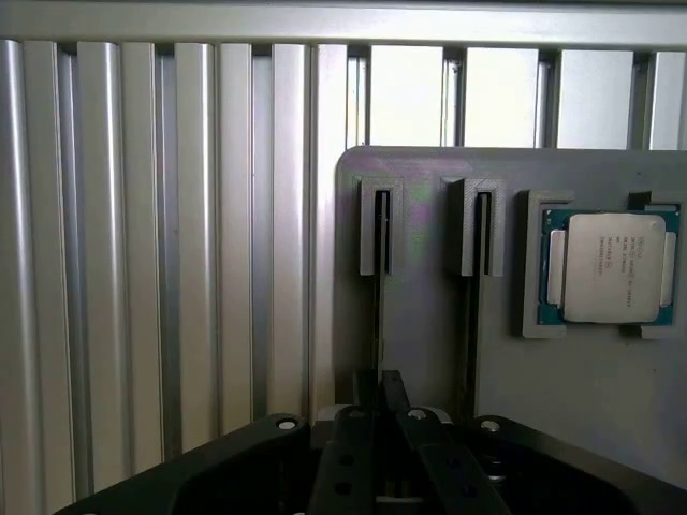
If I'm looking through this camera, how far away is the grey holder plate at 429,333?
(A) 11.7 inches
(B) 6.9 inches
(B)
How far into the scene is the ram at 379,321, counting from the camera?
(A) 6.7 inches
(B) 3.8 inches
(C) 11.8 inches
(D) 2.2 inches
(A)
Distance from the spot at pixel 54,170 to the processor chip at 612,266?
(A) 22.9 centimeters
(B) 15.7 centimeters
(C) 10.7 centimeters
(A)
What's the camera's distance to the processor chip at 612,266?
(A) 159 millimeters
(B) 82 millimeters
(A)
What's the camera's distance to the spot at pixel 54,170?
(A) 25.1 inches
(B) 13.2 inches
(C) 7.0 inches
(C)
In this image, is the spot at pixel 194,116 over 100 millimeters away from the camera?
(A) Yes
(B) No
(A)
